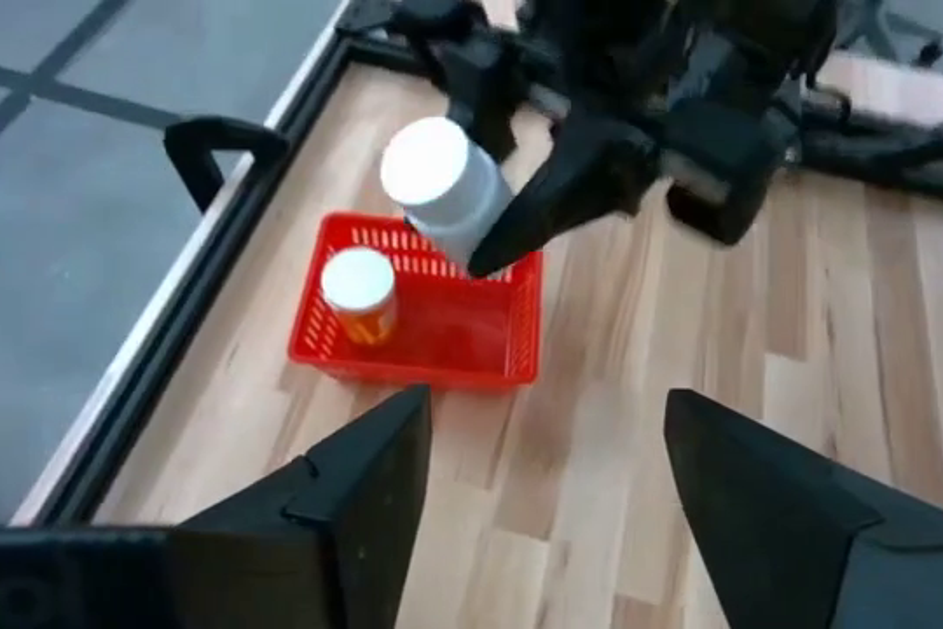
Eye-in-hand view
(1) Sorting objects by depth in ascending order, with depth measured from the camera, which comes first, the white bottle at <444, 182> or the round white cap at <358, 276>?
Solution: The white bottle
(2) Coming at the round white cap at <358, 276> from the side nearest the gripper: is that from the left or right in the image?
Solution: Right
